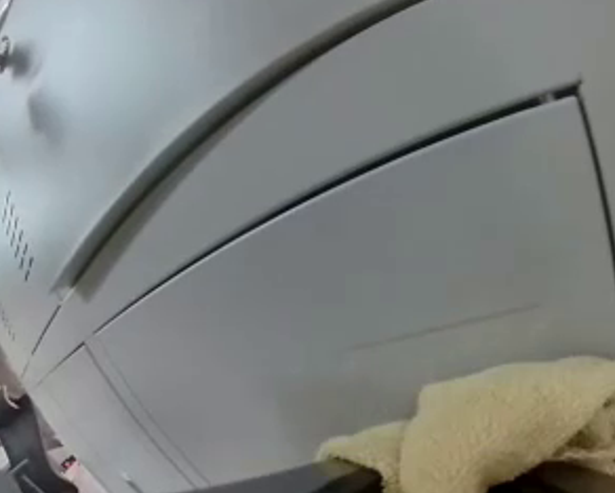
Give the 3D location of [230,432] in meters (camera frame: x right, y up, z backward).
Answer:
(-0.042, -0.085, -0.145)

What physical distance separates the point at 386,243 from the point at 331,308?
0.086 feet

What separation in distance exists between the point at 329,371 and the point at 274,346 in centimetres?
2.1

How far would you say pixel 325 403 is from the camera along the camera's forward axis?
0.104 m

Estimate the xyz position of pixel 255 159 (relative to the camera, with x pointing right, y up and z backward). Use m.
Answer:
(-0.014, 0.023, -0.090)

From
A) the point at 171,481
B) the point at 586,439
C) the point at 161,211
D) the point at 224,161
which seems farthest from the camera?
the point at 171,481

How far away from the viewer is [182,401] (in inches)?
6.25

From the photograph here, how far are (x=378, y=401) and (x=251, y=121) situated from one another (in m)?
0.088

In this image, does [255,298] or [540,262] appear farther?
[255,298]

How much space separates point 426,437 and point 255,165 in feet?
0.279

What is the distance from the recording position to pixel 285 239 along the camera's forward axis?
0.300ft

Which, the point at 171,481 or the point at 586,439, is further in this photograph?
the point at 171,481

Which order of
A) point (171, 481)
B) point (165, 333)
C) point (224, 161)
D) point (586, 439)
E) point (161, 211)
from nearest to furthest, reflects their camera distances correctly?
1. point (586, 439)
2. point (224, 161)
3. point (161, 211)
4. point (165, 333)
5. point (171, 481)

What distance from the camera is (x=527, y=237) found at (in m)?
0.056

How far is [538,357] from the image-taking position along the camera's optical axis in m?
0.060

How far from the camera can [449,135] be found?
2.41 inches

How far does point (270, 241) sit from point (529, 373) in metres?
0.080

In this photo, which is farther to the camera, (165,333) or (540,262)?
(165,333)

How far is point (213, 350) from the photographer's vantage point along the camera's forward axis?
0.127m

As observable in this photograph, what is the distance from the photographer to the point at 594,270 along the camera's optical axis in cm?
4.8

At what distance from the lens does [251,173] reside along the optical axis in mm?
92

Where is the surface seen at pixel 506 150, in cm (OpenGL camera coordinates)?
(3.8, 2.1, -5.5)
